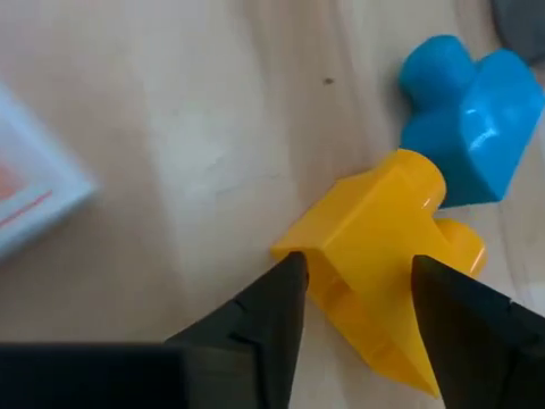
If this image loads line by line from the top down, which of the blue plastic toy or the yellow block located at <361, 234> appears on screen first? the blue plastic toy
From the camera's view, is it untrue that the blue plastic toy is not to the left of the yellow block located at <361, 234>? no
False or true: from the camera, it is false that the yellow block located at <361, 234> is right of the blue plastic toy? true
